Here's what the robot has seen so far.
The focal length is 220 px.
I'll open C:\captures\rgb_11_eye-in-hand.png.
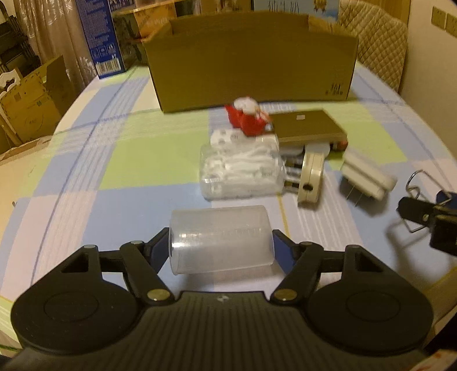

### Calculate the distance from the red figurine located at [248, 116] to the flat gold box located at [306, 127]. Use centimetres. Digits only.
7.4

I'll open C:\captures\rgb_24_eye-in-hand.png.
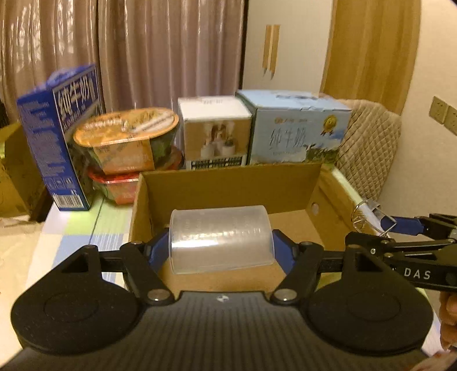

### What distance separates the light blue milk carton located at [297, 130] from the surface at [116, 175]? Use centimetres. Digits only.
38.1

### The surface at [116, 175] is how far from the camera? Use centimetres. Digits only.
37.1

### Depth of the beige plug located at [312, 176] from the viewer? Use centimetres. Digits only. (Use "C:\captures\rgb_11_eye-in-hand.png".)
18.1

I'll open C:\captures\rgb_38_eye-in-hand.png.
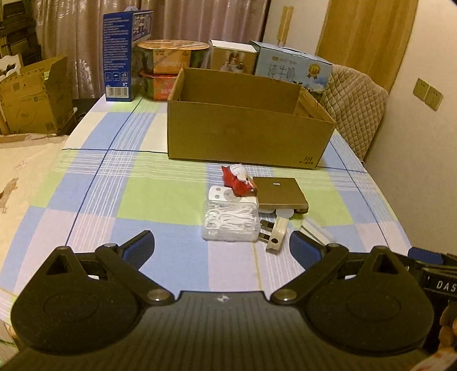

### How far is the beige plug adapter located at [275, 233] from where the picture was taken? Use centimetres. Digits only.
29.0

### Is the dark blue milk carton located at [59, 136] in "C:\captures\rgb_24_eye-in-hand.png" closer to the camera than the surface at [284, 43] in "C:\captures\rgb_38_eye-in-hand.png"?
yes

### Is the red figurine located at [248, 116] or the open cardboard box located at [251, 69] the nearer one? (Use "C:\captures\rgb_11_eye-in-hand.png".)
red figurine

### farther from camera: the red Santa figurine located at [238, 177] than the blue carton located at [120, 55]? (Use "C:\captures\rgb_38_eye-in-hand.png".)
no

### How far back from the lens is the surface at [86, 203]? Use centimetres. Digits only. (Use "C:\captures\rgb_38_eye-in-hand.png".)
30.8

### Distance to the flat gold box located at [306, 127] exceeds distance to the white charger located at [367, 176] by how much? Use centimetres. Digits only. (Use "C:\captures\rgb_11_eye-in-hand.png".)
7.7

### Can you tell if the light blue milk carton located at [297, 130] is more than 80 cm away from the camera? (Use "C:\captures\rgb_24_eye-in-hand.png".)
no

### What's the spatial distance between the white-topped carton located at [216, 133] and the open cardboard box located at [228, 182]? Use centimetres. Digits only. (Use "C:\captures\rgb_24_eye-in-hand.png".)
10.1

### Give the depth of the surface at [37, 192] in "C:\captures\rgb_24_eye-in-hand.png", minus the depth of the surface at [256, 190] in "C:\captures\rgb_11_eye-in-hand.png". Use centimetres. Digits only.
59.5

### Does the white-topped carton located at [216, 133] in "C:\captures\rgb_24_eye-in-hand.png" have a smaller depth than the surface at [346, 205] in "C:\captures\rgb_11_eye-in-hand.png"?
no

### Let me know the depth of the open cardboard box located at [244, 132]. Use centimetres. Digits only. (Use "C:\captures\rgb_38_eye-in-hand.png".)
39.0

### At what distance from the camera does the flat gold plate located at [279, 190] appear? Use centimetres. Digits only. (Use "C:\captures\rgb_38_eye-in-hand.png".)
37.3

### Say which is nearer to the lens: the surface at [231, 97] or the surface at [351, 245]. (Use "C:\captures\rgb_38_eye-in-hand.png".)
surface at [351, 245]

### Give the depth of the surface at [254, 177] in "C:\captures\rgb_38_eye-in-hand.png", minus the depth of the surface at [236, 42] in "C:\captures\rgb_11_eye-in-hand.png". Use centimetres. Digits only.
15.5

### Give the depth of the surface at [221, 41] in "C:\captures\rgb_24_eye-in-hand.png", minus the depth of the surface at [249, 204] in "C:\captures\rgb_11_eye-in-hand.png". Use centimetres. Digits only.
89.0

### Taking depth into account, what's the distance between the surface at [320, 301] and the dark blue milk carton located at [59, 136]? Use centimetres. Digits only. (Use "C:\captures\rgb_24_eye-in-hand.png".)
41.2

